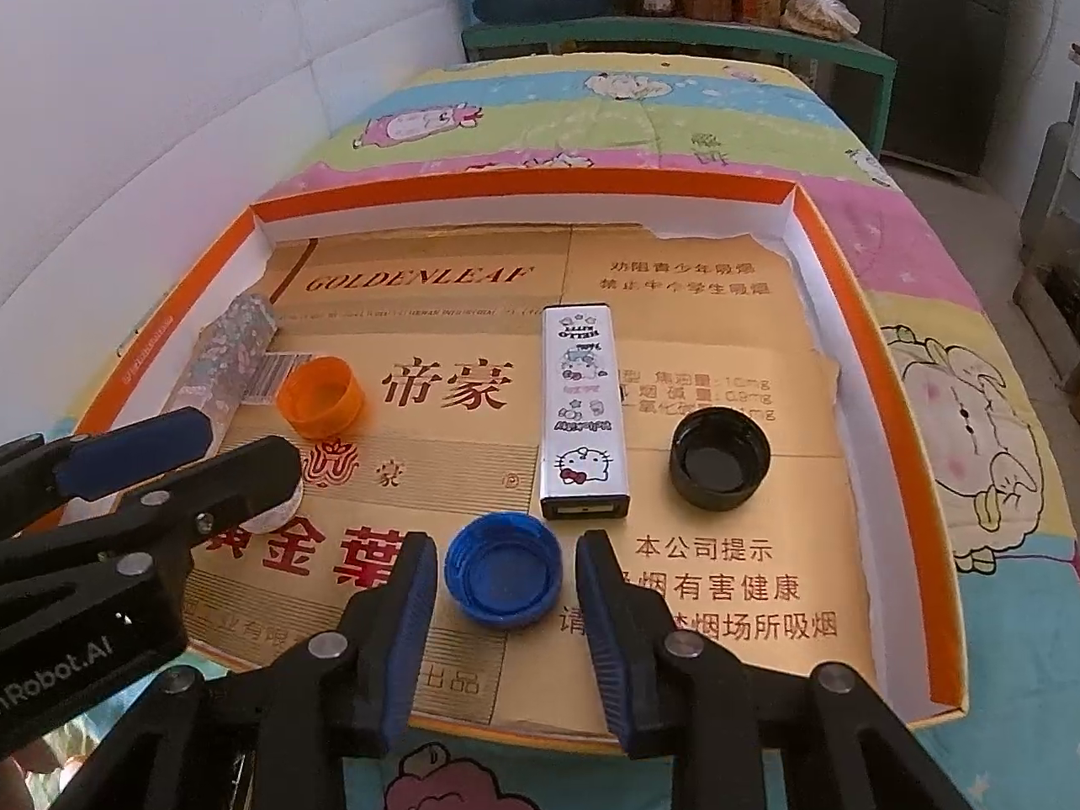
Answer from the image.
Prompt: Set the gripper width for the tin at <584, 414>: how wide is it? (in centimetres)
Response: That'd be about 2.4 cm.

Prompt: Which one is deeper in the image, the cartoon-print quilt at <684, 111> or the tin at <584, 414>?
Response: Probably the cartoon-print quilt.

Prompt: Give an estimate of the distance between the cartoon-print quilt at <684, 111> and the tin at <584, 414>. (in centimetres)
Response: The distance is about 35.1 cm.

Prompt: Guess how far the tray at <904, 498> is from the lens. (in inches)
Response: That's 4.4 in.

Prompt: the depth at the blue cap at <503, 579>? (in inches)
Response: It's roughly 5.2 in from the lens.

